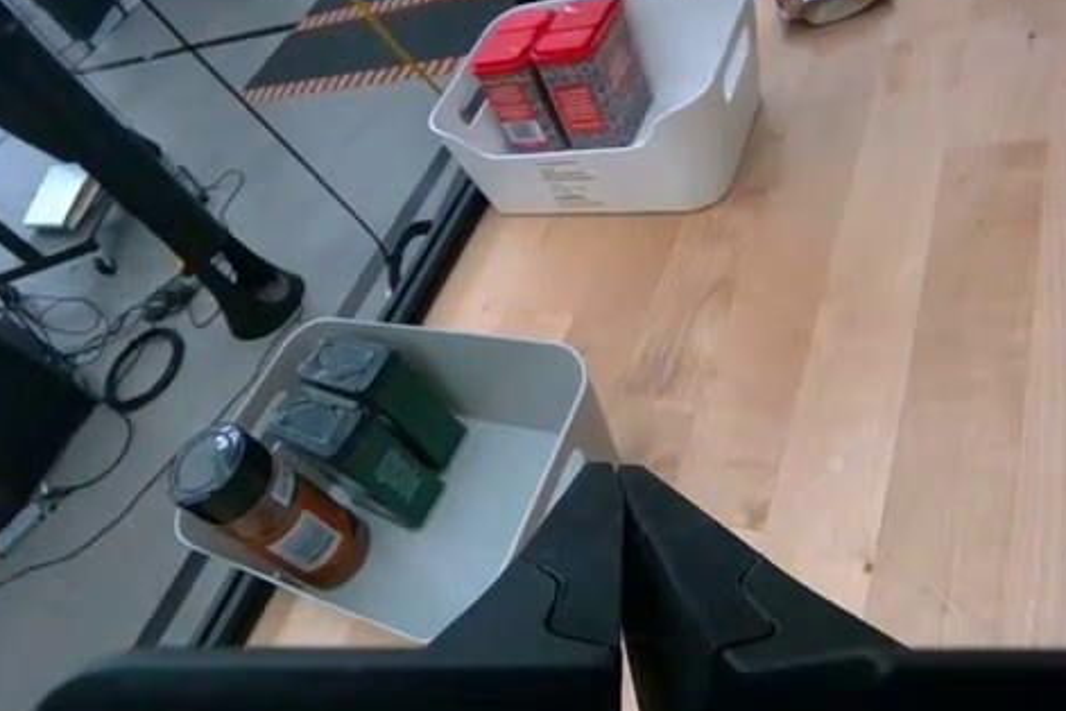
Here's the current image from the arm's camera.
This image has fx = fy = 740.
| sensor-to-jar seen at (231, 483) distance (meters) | 0.325 |
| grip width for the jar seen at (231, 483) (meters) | 0.040 |
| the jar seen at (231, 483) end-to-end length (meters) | 0.110 |
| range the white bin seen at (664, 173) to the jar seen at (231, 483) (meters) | 0.291 |
